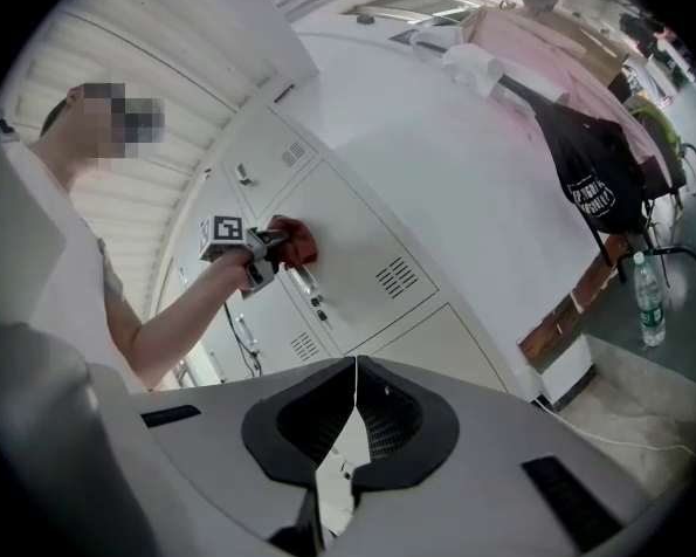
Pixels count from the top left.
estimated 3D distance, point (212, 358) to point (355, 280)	70.4 cm
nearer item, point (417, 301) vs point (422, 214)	point (417, 301)
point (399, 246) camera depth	35.1 cm
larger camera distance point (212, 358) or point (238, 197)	point (212, 358)
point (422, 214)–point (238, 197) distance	68.9 cm
